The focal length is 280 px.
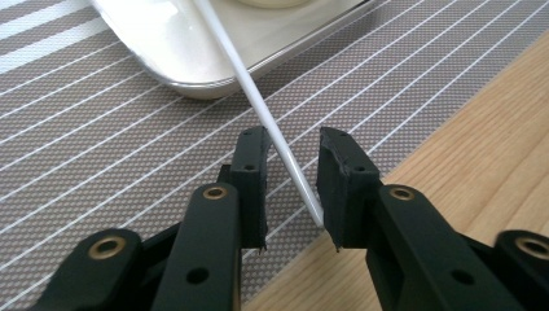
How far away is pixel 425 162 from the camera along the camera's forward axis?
0.13m

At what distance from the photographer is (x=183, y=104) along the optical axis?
5.25 inches

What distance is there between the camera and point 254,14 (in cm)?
15.7

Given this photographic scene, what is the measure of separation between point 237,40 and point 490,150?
5.37 inches

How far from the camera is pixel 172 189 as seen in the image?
0.378 feet

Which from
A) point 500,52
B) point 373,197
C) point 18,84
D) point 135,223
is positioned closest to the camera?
point 373,197

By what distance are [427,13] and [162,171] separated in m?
0.18

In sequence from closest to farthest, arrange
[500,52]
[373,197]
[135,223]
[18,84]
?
[373,197], [135,223], [18,84], [500,52]

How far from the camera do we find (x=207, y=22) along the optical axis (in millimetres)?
150

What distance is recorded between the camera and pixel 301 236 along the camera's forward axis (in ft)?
0.36

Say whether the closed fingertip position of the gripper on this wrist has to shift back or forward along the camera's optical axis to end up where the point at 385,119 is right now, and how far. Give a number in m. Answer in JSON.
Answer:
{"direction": "forward", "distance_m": 0.025}

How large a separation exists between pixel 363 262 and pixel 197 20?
14.6cm

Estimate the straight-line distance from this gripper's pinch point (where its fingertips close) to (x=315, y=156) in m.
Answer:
0.02

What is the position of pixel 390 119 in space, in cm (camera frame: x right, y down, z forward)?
(5.6, -1.7, 13.7)

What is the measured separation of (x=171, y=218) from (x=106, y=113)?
60mm

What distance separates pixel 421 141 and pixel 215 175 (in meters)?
0.10

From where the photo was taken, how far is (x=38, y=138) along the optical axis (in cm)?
12.1

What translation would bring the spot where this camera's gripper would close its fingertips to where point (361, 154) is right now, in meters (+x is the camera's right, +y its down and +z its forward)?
(0.016, -0.002, -0.028)

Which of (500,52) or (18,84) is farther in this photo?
(500,52)

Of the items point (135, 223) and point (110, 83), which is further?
point (110, 83)

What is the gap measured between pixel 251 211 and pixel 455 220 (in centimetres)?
9.2

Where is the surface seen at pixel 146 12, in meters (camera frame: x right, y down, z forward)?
(-0.071, -0.079, 0.154)

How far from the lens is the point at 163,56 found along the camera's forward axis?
0.14 metres

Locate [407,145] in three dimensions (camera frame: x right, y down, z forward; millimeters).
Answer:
(62, -5, 131)

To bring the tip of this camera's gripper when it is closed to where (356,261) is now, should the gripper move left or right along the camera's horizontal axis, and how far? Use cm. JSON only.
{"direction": "right", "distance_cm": 2.2}

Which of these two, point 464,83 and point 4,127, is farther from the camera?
point 464,83

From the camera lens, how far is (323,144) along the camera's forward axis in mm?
98
